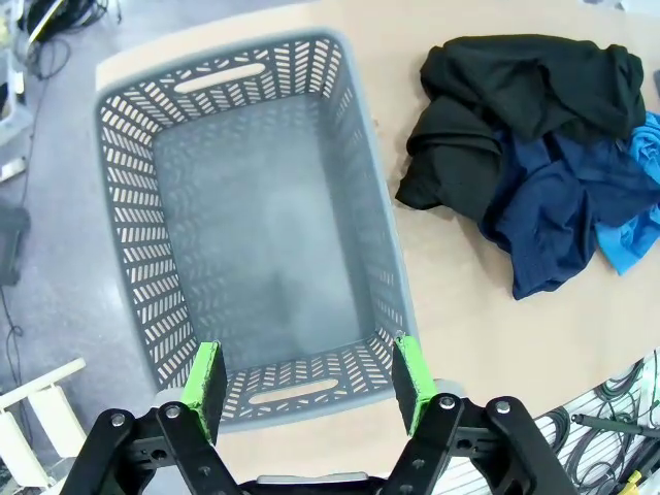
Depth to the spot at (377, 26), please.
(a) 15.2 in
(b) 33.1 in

(a) 15.2 in

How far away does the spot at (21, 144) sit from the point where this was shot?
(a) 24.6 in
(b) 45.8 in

(b) 45.8 in

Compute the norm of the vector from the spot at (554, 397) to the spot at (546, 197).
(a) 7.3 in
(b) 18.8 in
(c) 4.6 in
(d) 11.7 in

(d) 11.7 in

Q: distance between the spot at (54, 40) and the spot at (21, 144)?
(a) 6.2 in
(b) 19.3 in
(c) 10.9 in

(b) 19.3 in

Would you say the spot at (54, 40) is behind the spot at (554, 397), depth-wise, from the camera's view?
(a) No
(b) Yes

(b) Yes

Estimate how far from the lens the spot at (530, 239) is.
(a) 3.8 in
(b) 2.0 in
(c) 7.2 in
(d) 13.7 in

(d) 13.7 in

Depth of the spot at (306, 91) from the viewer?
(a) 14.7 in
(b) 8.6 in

(a) 14.7 in

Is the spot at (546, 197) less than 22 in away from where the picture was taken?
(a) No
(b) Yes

(b) Yes

